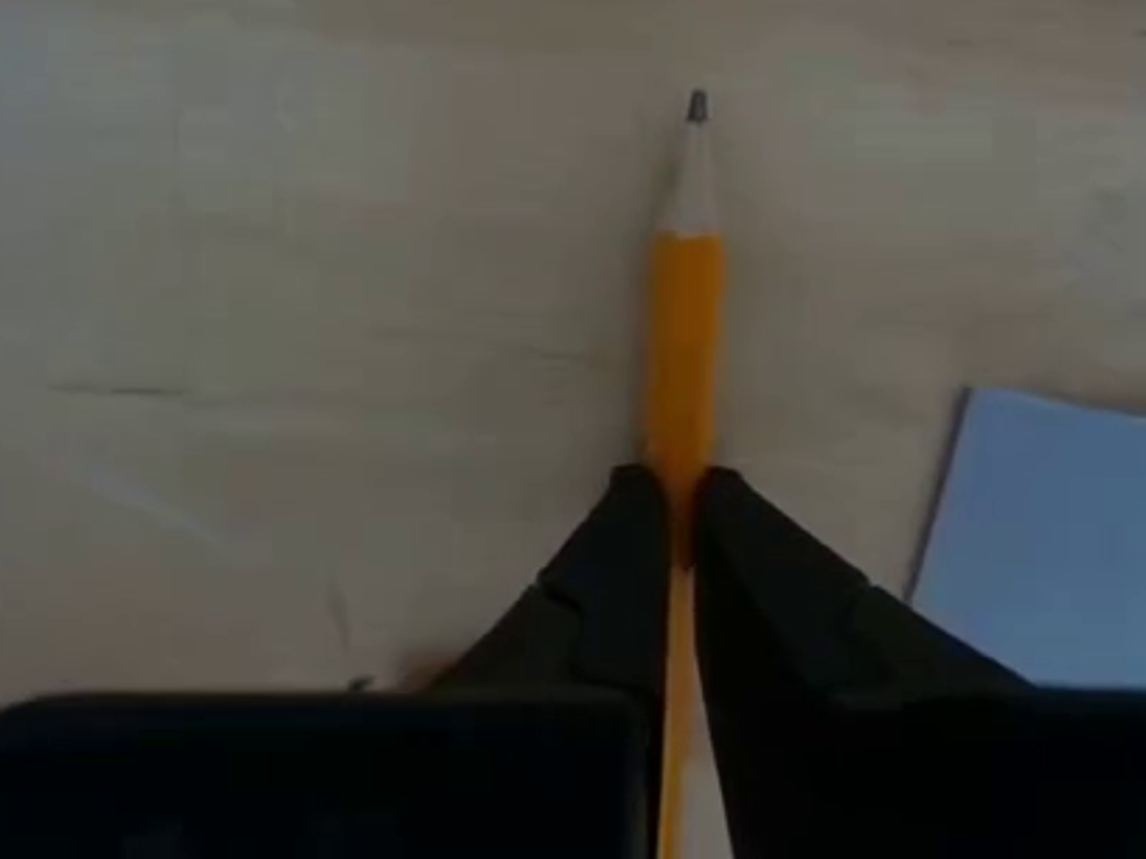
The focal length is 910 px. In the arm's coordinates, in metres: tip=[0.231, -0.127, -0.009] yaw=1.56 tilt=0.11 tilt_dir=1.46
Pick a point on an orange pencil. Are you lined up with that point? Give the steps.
Orange pencil: at (683, 298)
Spot straight below the gripper: (674, 512)
Error right in the image ≈ 0.001 m
Error up in the image ≈ 0.028 m
Image right, in the arm's axes = (cos(yaw), sin(yaw)) = (cos(1.56), sin(1.56)) = (0.011, 1.000)
Image up, in the arm's axes = (-sin(yaw), cos(yaw)) = (-1.000, 0.011)
Move = error right × image right + error up × image up = 0.001 × (0.011, 1.000) + 0.028 × (-1.000, 0.011) = (-0.028, 0.001) m
Goal = tip + move = (0.231, -0.127) + (-0.028, 0.001) = (0.203, -0.126) m
Length of the move = √((-0.028)² + 0.001²) = 0.028 m
Lined up (within 0.02 m)? 0.028 ≥ 0.02, so no
